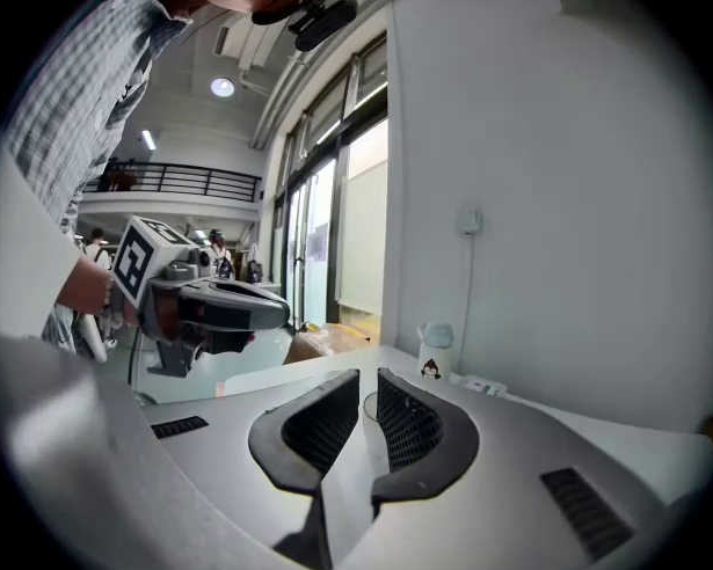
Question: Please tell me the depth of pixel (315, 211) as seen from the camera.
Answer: 218.1 cm

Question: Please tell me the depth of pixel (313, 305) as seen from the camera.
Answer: 215.3 cm

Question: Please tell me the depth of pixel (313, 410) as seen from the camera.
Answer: 7.6 cm

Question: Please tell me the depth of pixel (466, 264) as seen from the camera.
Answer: 52.6 cm

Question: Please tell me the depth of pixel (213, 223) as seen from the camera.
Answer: 384.4 cm

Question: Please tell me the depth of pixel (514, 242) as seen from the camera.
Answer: 40.3 cm

